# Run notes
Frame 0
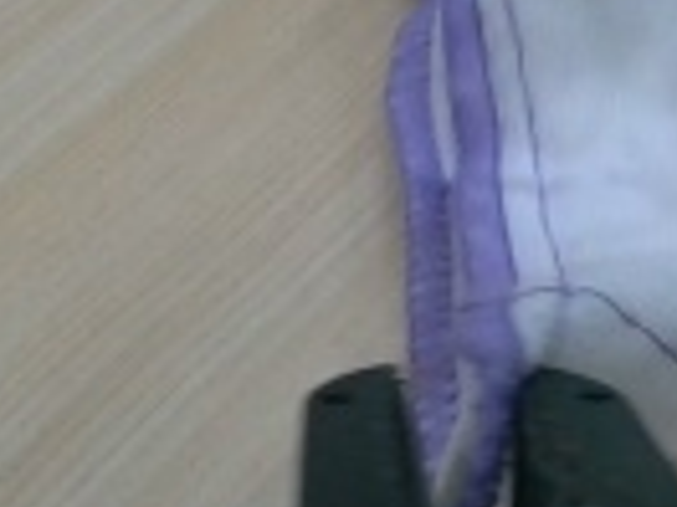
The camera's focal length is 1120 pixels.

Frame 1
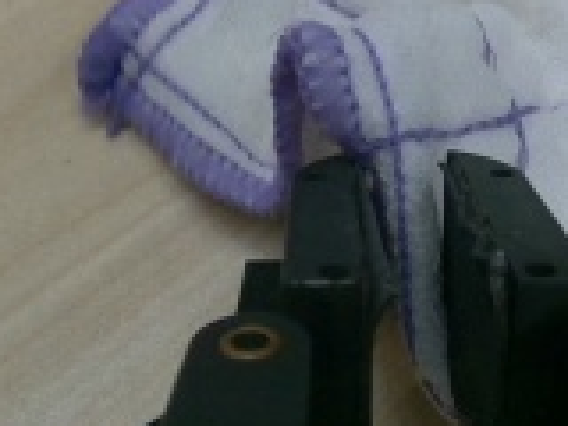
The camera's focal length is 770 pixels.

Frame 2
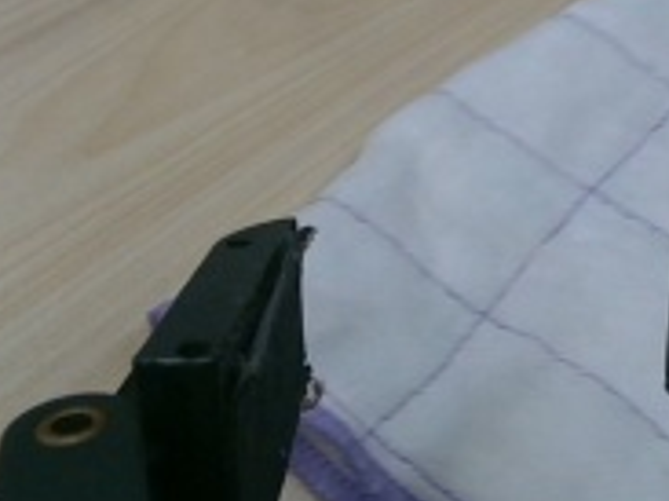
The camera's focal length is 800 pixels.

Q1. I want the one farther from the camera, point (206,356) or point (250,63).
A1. point (250,63)

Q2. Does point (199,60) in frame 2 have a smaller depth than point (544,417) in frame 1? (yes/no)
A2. no

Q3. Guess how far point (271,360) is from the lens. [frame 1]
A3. about 6.7 cm

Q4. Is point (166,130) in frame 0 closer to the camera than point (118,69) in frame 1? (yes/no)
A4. no

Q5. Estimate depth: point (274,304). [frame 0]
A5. about 15.9 cm

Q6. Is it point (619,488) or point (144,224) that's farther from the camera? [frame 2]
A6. point (144,224)

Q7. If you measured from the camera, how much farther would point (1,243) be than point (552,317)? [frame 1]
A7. about 5.6 cm

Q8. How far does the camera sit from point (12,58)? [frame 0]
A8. about 19.6 cm

